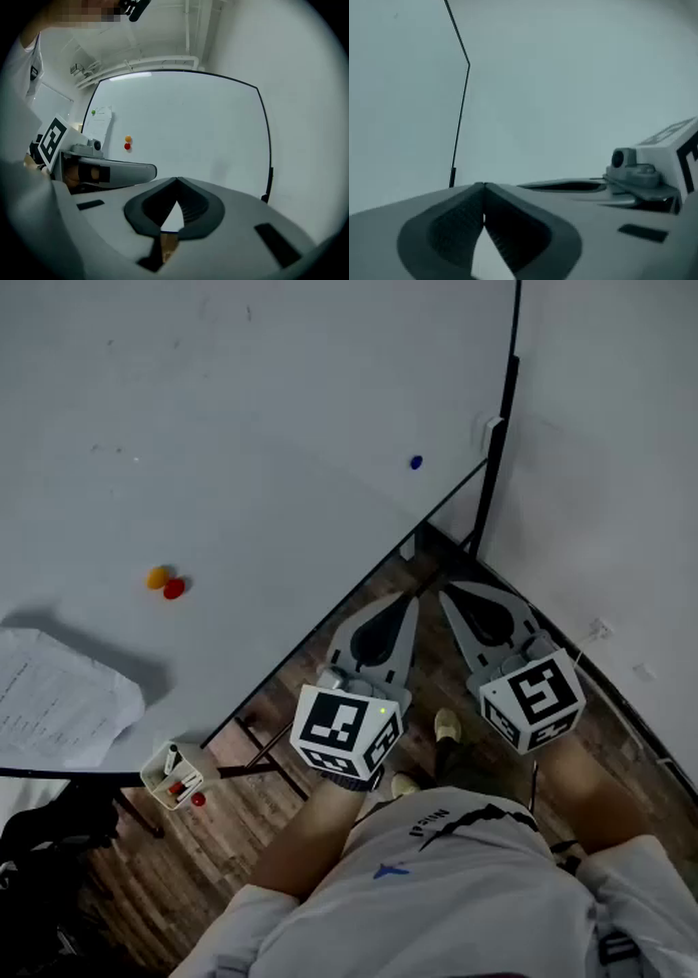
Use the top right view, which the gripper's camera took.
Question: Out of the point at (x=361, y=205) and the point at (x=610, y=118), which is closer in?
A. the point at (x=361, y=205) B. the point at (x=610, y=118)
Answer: A.

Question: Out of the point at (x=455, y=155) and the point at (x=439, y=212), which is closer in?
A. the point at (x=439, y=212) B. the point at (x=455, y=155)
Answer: A.

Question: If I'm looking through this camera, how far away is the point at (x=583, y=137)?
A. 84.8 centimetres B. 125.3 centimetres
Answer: A.

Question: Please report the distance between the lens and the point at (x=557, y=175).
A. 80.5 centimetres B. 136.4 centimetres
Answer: A.

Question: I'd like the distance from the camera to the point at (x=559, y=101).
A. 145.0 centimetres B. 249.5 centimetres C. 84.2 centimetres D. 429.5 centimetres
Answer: C.

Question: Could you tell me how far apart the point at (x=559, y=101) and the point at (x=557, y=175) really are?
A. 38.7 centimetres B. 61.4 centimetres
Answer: A.

